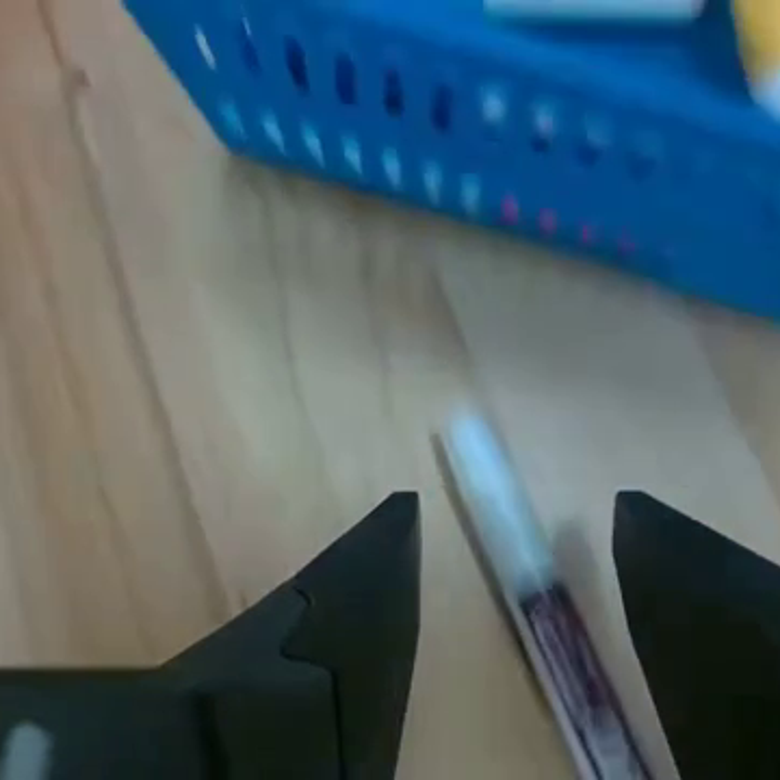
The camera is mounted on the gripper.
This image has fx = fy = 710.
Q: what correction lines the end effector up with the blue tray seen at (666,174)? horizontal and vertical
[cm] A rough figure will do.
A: right by 2 centimetres, up by 5 centimetres
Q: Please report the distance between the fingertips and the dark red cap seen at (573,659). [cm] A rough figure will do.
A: approximately 3 centimetres
